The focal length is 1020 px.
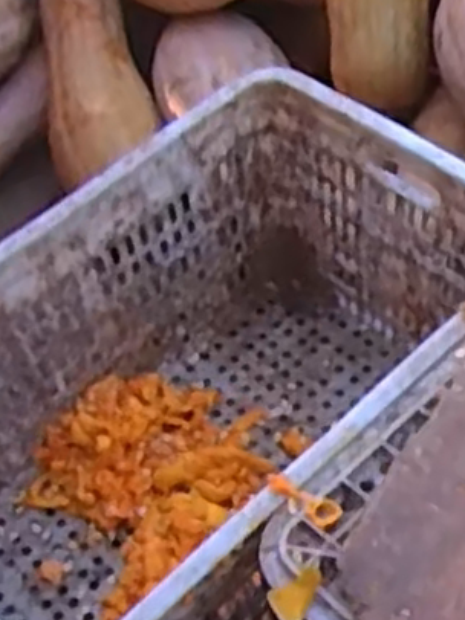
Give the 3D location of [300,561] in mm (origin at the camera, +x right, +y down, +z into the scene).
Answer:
(43, 159, 632)

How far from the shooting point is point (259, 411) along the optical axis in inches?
40.54

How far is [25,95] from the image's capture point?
4.122ft

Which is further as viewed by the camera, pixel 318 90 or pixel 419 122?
pixel 419 122

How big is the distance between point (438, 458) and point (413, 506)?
3.8 centimetres

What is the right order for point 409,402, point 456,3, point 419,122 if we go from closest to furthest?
point 409,402 → point 456,3 → point 419,122

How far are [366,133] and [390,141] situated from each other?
0.02m

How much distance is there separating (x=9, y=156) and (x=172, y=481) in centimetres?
50.5

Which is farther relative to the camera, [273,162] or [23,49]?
[23,49]

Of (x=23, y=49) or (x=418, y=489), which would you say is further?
(x=23, y=49)

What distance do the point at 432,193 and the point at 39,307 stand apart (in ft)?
1.15

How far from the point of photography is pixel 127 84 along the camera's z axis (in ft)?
3.84

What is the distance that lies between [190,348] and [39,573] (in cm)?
27.8

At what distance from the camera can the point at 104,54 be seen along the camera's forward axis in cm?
117.6

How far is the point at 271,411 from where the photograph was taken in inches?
40.52

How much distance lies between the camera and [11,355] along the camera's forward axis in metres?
0.89

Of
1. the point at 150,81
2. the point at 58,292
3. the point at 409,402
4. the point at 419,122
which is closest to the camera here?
the point at 409,402

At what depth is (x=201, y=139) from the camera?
93.0 cm

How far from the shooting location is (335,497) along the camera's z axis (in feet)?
2.17

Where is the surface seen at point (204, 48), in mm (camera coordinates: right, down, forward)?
(-30, -288, 1143)

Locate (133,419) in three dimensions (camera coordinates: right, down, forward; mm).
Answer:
(-94, 105, 975)

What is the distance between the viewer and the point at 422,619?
0.58 meters

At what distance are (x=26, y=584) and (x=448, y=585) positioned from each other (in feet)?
1.54
